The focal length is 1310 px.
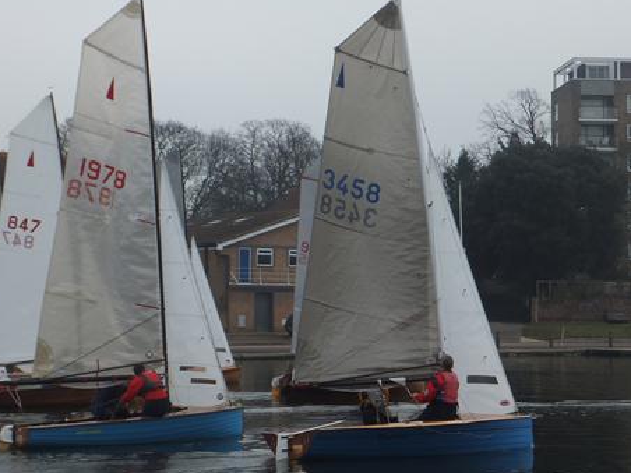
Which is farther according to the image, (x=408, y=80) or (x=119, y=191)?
(x=119, y=191)

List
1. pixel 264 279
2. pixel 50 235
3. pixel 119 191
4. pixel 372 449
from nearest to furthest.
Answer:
pixel 372 449, pixel 119 191, pixel 50 235, pixel 264 279

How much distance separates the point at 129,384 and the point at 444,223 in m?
7.81

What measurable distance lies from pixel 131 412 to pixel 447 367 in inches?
302

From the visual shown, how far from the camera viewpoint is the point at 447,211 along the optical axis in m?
25.3

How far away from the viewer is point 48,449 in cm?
2726

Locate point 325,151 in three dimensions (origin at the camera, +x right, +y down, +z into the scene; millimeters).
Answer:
(207, -1666, 25586)

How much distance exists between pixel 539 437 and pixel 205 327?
8120 mm

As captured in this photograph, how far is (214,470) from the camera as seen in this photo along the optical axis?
24360 millimetres

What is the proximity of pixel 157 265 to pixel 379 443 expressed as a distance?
26.7ft

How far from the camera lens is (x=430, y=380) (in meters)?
24.6

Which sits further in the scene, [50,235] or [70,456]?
[50,235]

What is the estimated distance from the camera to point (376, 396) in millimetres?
24647

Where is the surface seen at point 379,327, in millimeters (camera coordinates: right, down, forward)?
(1227, 1752, 25157)

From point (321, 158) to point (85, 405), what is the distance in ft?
53.1

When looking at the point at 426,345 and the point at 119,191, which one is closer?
the point at 426,345

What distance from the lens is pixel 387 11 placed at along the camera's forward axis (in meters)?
24.8

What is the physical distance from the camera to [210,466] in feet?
81.9

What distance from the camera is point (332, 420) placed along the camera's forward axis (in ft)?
110

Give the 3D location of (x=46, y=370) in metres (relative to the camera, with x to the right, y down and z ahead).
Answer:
(-6.06, 3.03, 29.77)

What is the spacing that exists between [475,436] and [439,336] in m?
2.01

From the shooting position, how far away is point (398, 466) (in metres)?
24.3

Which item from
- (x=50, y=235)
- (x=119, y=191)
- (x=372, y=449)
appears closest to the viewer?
(x=372, y=449)
